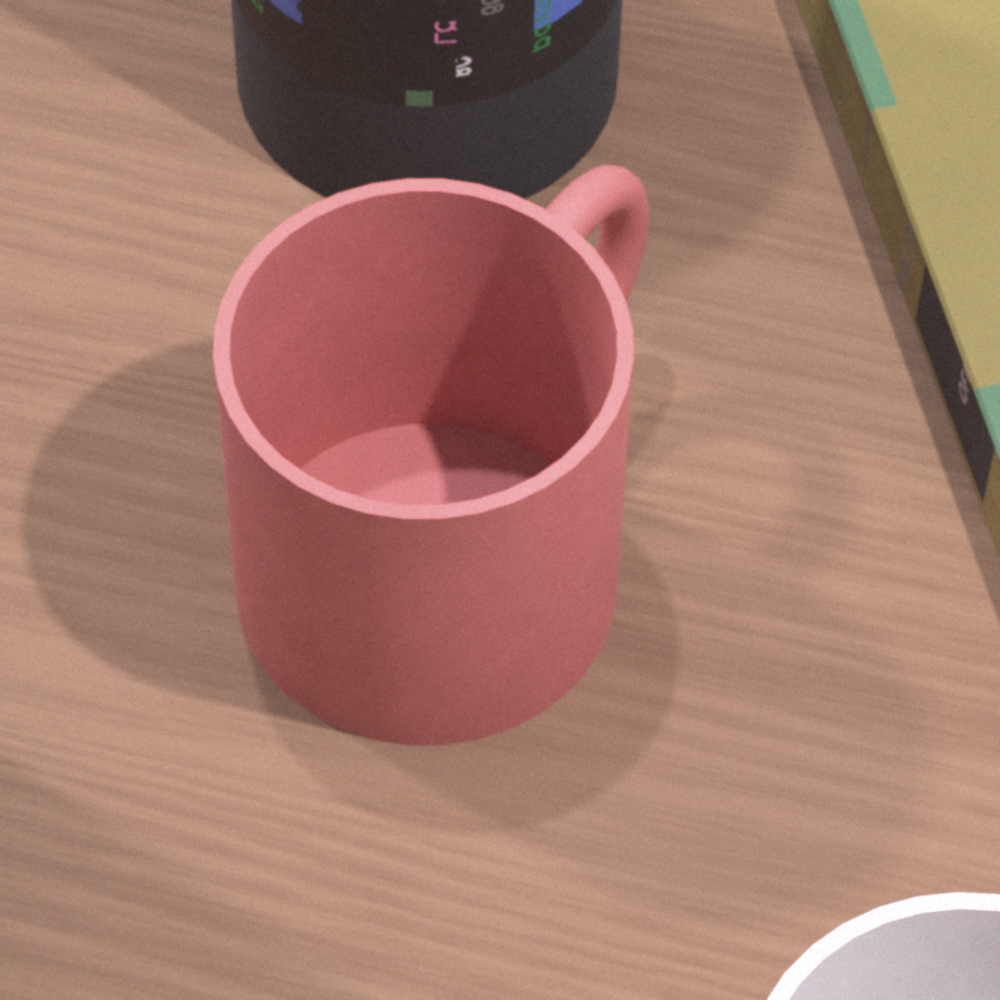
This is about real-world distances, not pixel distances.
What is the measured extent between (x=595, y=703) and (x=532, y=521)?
7.6 centimetres

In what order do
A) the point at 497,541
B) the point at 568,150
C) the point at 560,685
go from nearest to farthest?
the point at 497,541, the point at 560,685, the point at 568,150

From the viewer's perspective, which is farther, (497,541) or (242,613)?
(242,613)

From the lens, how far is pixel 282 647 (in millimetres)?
742

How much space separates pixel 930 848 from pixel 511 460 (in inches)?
4.86

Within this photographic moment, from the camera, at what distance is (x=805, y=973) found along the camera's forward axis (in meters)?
0.629

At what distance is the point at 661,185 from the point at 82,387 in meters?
0.139

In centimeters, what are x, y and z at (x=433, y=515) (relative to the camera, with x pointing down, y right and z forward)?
(0.3, -1.2, 68.1)

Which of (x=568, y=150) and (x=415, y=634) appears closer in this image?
(x=415, y=634)

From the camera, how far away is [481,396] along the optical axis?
30.65 inches

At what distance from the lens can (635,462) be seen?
790 mm

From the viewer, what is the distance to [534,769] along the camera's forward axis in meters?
0.748

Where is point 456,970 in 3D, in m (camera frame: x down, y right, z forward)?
(0.092, -0.009, 0.723)

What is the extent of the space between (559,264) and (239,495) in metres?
0.078

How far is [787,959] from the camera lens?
0.725 m

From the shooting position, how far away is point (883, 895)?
73.3 centimetres

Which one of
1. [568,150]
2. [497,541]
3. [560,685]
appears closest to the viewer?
[497,541]

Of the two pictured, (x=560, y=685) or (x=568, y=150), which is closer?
(x=560, y=685)

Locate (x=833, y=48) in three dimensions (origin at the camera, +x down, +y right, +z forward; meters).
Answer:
(-0.102, 0.075, 0.835)

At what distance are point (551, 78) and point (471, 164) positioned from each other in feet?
0.090

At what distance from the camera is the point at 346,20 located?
2.538ft

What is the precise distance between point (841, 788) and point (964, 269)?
11.9 cm

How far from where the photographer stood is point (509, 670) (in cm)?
73.4
